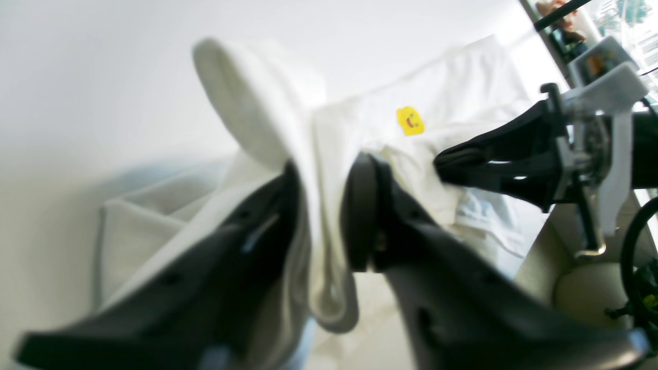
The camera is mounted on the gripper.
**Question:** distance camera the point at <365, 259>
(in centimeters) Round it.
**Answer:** ~9 cm

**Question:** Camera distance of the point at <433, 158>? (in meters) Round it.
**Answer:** ~0.25 m

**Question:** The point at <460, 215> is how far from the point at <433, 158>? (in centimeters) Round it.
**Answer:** ~6 cm

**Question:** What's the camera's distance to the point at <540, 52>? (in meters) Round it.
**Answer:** ~0.40 m

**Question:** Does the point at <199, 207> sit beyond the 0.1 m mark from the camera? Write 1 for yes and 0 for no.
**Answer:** 1

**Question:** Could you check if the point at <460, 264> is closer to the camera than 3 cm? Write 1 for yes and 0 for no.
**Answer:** 0

